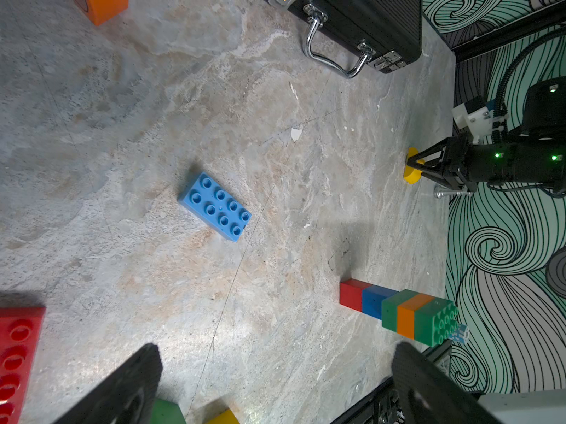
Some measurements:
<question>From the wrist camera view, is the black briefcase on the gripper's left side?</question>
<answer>No</answer>
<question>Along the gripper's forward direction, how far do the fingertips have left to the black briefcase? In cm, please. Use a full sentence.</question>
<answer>The black briefcase lies ahead of the gripper tips, along the gripper axis, by 31.5 cm.</answer>
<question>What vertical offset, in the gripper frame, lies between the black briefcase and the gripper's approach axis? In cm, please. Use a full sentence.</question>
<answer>The vertical component of the black briefcase's offset from the gripper axis, in the wrist image, is 15.4 cm up.</answer>
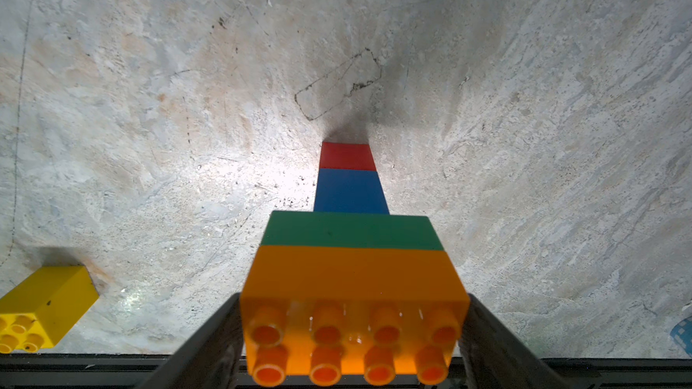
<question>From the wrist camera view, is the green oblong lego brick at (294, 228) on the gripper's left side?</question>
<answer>Yes</answer>
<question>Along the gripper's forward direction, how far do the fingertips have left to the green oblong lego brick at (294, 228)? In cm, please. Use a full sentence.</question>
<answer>The green oblong lego brick at (294, 228) lies ahead of the gripper tips, along the gripper axis, by 0.9 cm.</answer>
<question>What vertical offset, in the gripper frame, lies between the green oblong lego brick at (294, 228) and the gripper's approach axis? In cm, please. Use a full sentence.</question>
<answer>The vertical component of the green oblong lego brick at (294, 228)'s offset from the gripper axis, in the wrist image, is 2.7 cm up.</answer>
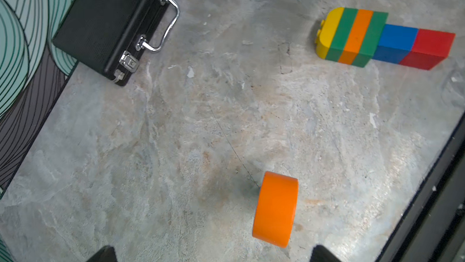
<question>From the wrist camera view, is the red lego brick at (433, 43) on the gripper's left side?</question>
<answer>No</answer>
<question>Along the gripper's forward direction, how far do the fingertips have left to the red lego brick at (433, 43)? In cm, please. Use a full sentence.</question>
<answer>The red lego brick at (433, 43) lies ahead of the gripper tips, along the gripper axis, by 21.9 cm.</answer>
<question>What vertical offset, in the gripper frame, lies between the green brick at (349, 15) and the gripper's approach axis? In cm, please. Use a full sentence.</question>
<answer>The vertical component of the green brick at (349, 15)'s offset from the gripper axis, in the wrist image, is 11.3 cm up.</answer>
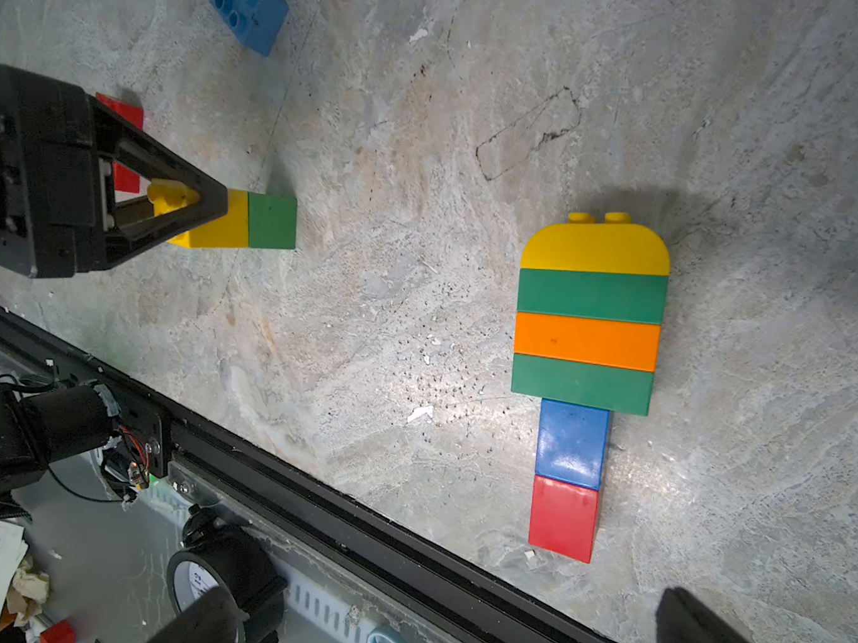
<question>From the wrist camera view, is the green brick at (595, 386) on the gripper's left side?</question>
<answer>No</answer>
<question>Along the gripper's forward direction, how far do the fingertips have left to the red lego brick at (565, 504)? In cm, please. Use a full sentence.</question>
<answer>The red lego brick at (565, 504) lies ahead of the gripper tips, along the gripper axis, by 10.2 cm.</answer>
